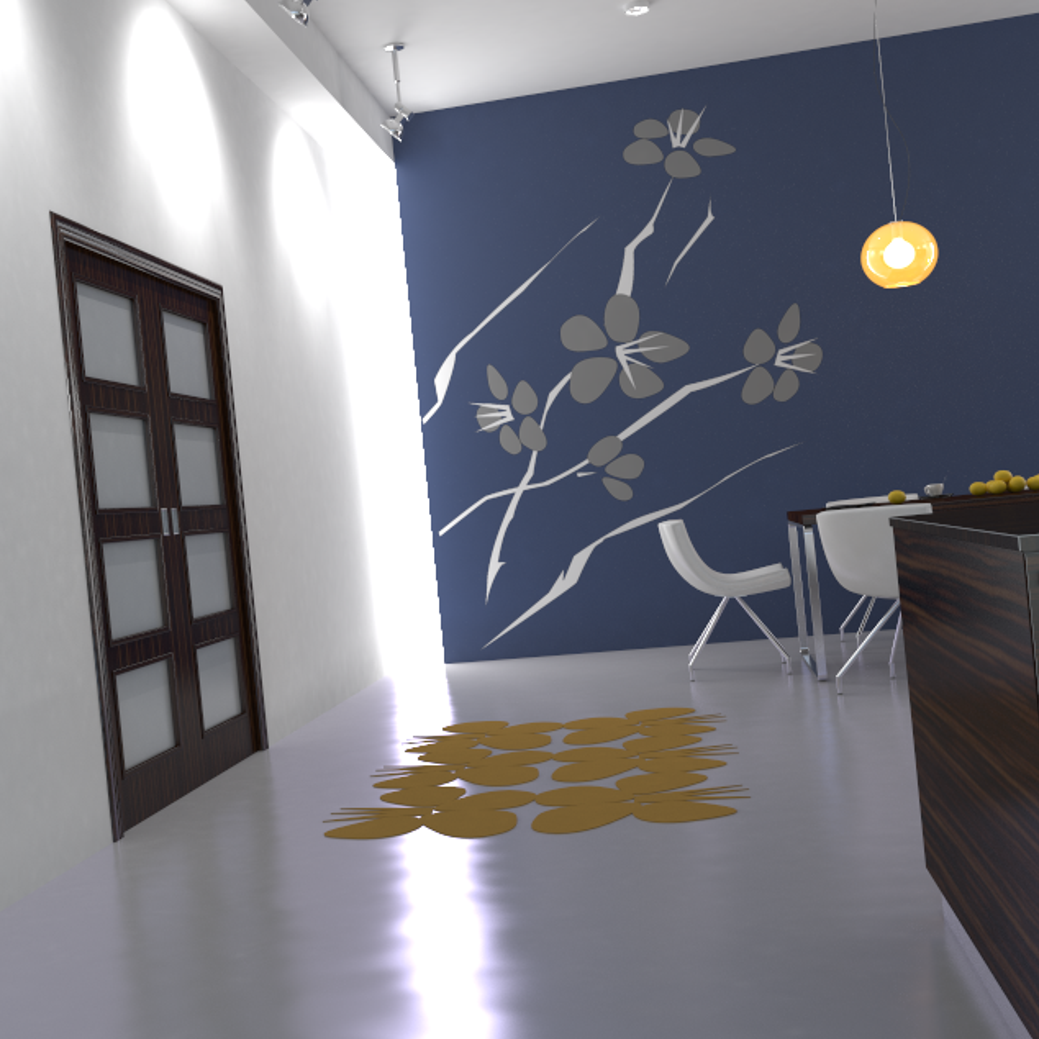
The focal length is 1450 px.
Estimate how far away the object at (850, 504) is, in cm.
722.0
